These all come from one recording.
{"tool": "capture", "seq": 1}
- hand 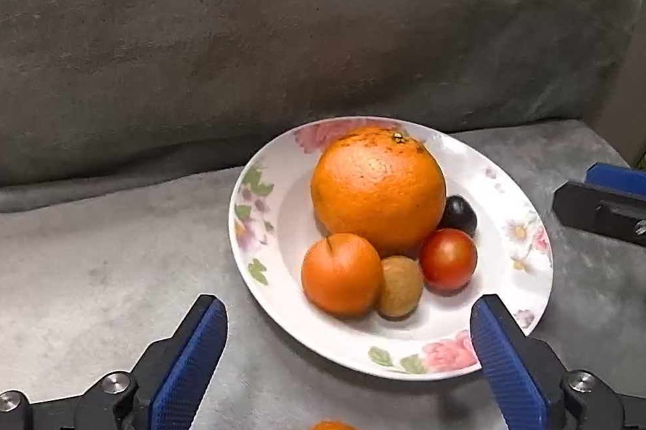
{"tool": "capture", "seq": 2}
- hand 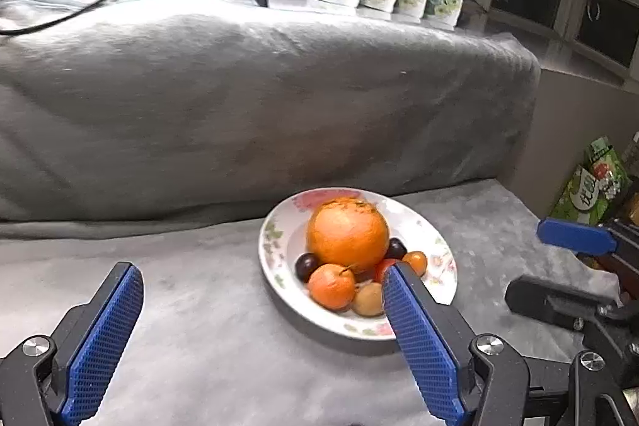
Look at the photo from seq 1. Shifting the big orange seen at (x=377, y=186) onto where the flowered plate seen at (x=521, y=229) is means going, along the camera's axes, 9.1 cm right, 2.5 cm down and 3.9 cm forward.
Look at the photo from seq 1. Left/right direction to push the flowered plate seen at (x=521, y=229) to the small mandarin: left.
